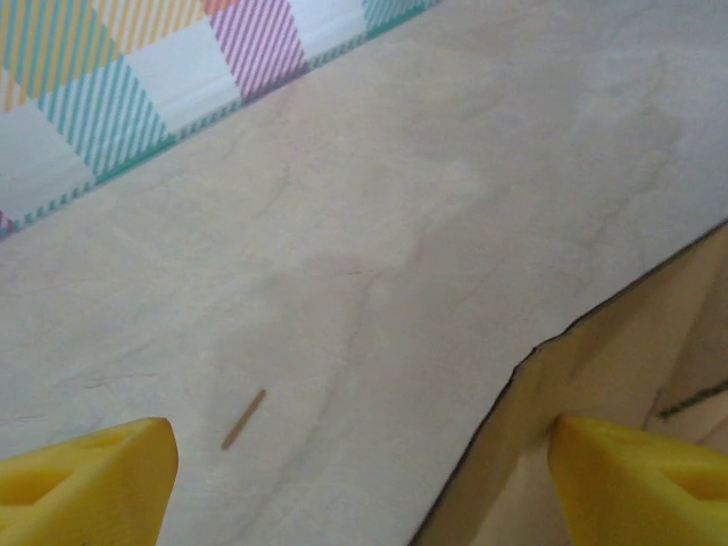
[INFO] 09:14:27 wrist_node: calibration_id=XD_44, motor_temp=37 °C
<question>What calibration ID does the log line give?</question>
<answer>The calibration ID is XD_44.</answer>
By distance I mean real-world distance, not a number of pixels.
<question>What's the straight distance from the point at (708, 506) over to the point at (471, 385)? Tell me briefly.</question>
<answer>Somewhere around 19.5 centimetres.</answer>
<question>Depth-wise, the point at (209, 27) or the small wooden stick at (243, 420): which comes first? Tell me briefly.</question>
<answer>The small wooden stick at (243, 420), I think.</answer>
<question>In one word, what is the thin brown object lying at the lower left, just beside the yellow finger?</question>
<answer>Stick</answer>
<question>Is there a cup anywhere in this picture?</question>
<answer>No, there is no cup in view.</answer>
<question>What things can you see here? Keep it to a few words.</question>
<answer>Checked cloth, small brown stick, cardboard, yellow gripper fingers, marbled surface</answer>
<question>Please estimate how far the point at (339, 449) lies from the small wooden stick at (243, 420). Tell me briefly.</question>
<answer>Close to 6.1 centimetres.</answer>
